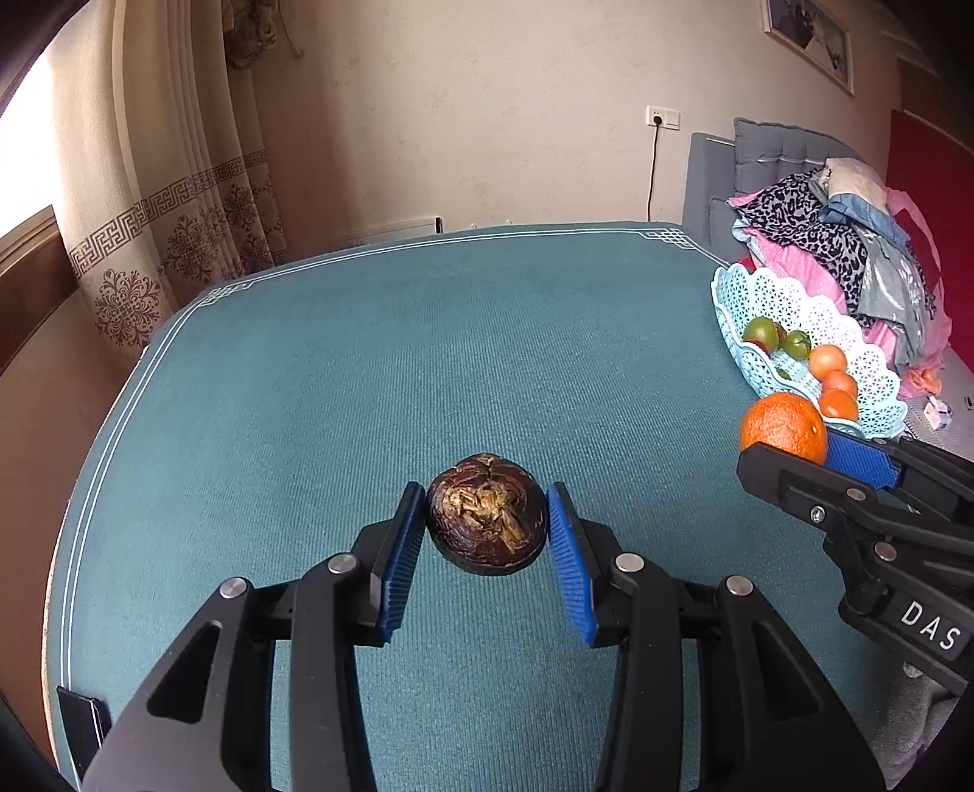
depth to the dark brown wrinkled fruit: 10.5 centimeters
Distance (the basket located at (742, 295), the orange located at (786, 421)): 25.7 centimeters
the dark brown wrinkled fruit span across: 3.6 centimeters
